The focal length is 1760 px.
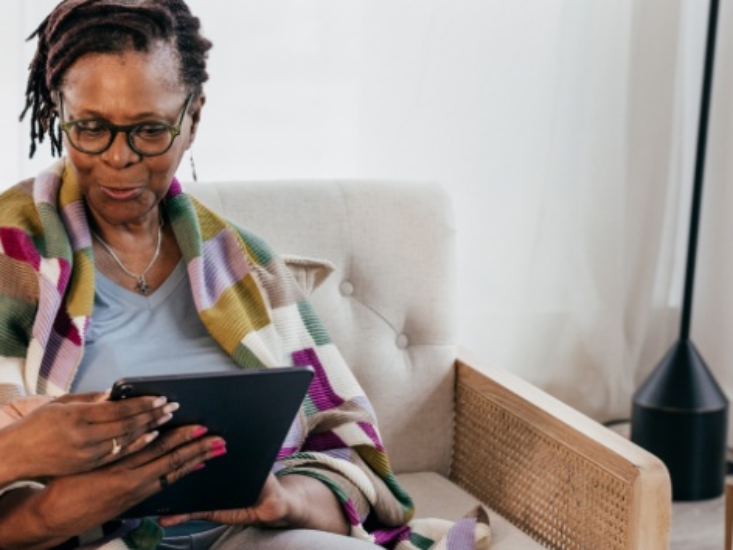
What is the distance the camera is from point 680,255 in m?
3.87

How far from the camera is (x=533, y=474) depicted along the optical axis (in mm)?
2153

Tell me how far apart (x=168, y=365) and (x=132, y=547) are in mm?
261

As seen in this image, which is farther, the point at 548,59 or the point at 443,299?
the point at 548,59

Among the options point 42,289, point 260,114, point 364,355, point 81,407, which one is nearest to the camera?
point 81,407

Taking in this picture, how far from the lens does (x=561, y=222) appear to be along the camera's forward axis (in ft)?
12.4

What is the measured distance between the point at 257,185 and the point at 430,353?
320mm

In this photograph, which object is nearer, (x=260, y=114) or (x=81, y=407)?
(x=81, y=407)

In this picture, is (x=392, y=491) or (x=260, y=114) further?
(x=260, y=114)

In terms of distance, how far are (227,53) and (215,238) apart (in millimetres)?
1400

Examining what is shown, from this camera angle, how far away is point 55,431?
157cm

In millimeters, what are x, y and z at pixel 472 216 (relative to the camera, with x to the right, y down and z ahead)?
(221, -121, 3702)

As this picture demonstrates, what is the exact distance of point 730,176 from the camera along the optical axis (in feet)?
12.5

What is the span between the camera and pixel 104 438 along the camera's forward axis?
158cm

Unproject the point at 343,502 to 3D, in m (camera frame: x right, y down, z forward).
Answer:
(-0.03, 0.25, 1.95)

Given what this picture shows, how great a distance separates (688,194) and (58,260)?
85.8 inches

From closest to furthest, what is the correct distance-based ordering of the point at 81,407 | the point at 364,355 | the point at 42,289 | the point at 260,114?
the point at 81,407
the point at 42,289
the point at 364,355
the point at 260,114

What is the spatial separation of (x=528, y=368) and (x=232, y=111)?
0.88 metres

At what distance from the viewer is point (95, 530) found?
1807 millimetres

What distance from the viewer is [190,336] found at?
203 cm

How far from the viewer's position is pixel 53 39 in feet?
6.61

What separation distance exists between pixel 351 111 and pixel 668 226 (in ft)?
2.52

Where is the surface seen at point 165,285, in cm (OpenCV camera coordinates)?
(-24, 1, 205)
